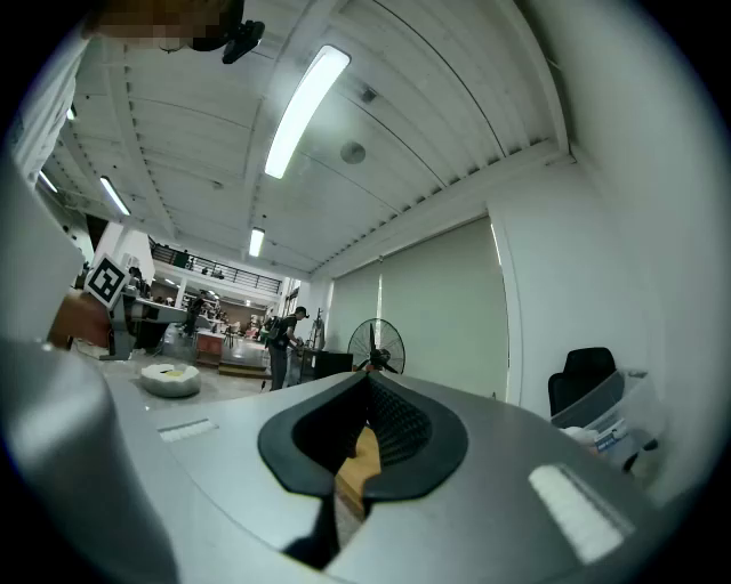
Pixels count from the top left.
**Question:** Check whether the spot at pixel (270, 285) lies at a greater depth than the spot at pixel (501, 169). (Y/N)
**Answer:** Y

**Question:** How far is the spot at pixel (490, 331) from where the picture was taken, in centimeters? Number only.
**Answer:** 134

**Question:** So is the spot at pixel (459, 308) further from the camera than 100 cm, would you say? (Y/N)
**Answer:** Y

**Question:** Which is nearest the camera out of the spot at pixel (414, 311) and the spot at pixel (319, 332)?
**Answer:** spot at pixel (414, 311)

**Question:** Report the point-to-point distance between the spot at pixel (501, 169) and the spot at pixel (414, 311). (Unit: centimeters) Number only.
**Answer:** 184

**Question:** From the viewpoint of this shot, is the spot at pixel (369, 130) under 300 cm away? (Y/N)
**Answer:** Y

